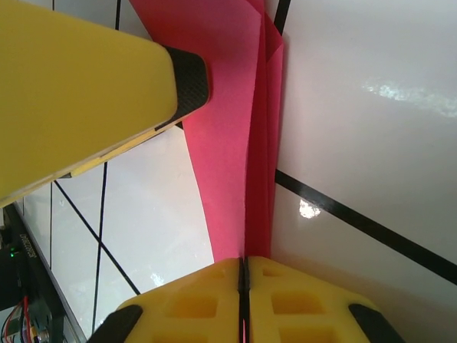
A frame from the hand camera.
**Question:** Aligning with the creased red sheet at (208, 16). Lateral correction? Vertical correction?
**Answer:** Left: 11 mm and up: 71 mm

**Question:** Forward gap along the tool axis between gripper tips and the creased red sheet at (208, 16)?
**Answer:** 37 mm

